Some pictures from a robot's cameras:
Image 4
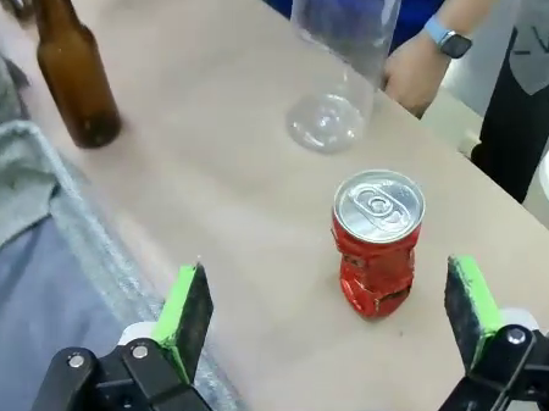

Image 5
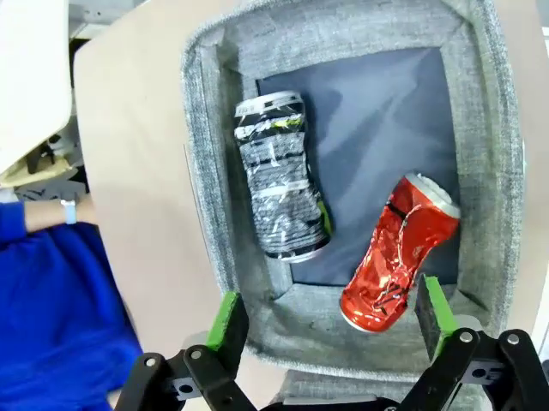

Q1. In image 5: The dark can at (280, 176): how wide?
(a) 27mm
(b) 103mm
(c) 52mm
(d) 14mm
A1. c

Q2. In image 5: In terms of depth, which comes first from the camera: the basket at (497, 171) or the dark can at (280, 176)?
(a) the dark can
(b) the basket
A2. b

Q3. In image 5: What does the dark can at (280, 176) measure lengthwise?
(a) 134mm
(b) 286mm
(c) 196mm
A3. a

